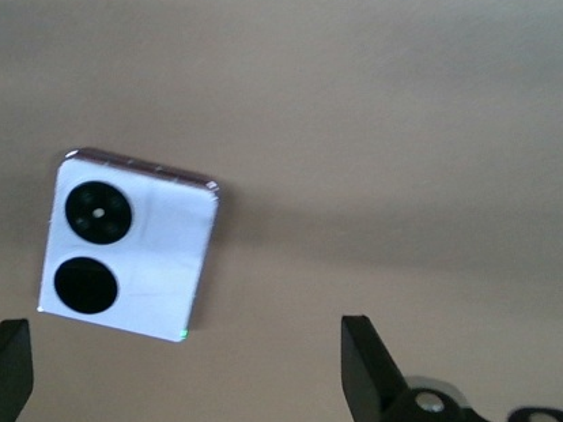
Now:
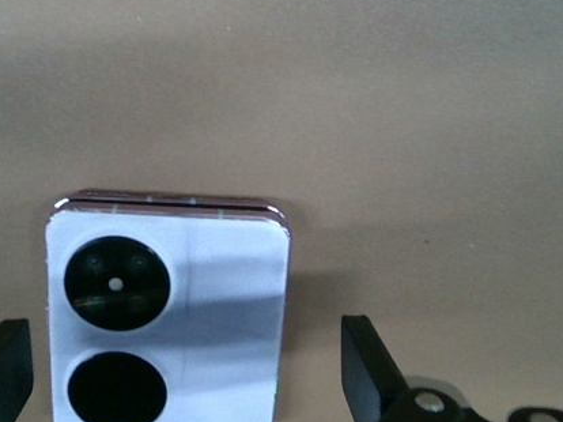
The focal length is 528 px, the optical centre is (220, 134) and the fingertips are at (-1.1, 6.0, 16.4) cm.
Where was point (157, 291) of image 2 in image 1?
[123, 223]
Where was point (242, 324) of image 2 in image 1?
[176, 255]
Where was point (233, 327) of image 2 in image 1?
[169, 255]
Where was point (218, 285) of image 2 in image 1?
[164, 226]
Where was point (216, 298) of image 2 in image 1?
[161, 235]
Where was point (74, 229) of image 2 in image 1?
[77, 172]
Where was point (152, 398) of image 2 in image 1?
[109, 293]
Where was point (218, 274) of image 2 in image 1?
[165, 219]
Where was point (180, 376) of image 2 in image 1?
[129, 281]
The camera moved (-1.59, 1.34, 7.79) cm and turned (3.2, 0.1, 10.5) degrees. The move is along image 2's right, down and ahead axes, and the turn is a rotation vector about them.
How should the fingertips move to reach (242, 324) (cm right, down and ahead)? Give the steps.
In image 1: (176, 255)
Lens distortion: small
Corrected for the turn = (176, 255) rotated by (-3.2, -0.1, -10.5) degrees = (200, 293)
Parallax in x = 200 - 242 = -42 px
Pixels from centre = 200 - 220 = -20 px
Depth = (focal length * move right - pixels from centre * move ahead) / parallax = (528 * (-1.59) - (-20) * 7.79) / (-42) = (-839.52 - (-155.8)) / (-42) = -683.72 / (-42) = 16.3 cm
Right of the camera = (x - centre x) * depth / focal length = (242 - 220) * 16.3 / 528 = 0.7 cm
Down from the camera = (y - centre y) * depth / focal length = (324 - 134) * 16.3 / 528 = 5.9 cm
From the fingertips = (right, down, depth) - fingertips = (0.7, 5.9, 16.3) - (-1.1, 6.0, 16.4) = (1.8, -0.1, -0.1) cm
Between the fingers? yes
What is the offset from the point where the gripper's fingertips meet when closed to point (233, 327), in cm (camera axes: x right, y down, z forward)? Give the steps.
In image 1: (169, 255)
Lens distortion: small
Corrected for the turn = (169, 255) rotated by (-3.2, -0.1, -10.5) degrees = (193, 294)
Parallax in x = 193 - 233 = -40 px
Pixels from centre = 193 - 220 = -27 px
Depth = (focal length * move right - pixels from centre * move ahead) / parallax = (528 * (-1.59) - (-27) * 7.79) / (-40) = (-839.52 - (-210.33)) / (-40) = -629.19 / (-40) = 15.7 cm
Right of the camera = (x - centre x) * depth / focal length = (233 - 220) * 15.7 / 528 = 0.4 cm
Down from the camera = (y - centre y) * depth / focal length = (327 - 134) * 15.7 / 528 = 5.7 cm
From the fingertips = (right, down, depth) - fingertips = (0.4, 5.7, 15.7) - (-1.1, 6.0, 16.4) = (1.5, -0.3, -0.7) cm
Between the fingers? yes
